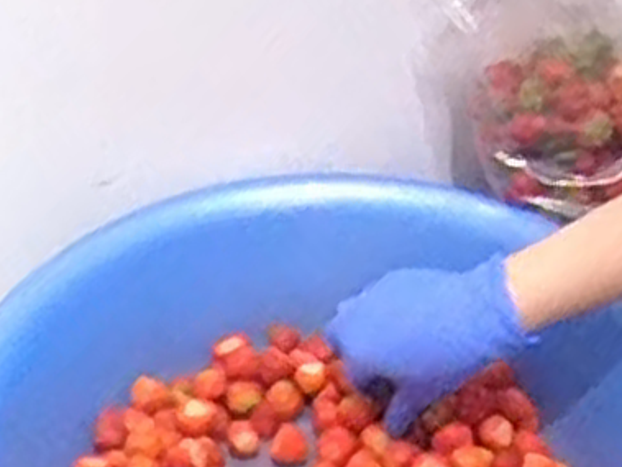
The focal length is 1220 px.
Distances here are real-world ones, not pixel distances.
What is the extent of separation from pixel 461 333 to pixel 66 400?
9.55 inches

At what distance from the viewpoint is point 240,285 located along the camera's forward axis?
82.7cm

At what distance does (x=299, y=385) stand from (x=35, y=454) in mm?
183

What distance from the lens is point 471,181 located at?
84.4 centimetres

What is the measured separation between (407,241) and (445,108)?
94mm

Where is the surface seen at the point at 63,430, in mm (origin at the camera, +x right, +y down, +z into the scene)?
(-149, 119, 730)

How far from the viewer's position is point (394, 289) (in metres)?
0.728

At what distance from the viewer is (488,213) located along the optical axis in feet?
2.682

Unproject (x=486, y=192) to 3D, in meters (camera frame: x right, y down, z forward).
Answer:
(0.120, -0.028, 0.837)

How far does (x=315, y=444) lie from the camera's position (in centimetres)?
77.7

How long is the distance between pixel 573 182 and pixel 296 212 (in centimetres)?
18.3

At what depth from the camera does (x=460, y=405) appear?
2.466ft

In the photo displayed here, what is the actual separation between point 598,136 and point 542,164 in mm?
39

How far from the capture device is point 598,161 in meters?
0.783

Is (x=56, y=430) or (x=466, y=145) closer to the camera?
(x=56, y=430)

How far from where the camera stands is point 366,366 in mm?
740

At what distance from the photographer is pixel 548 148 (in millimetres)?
777

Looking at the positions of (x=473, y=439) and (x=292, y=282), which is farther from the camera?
(x=292, y=282)

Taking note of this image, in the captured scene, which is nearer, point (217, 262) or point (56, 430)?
point (56, 430)

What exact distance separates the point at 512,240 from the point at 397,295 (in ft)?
0.401

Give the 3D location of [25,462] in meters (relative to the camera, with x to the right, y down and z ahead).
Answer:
(-0.163, 0.131, 0.691)
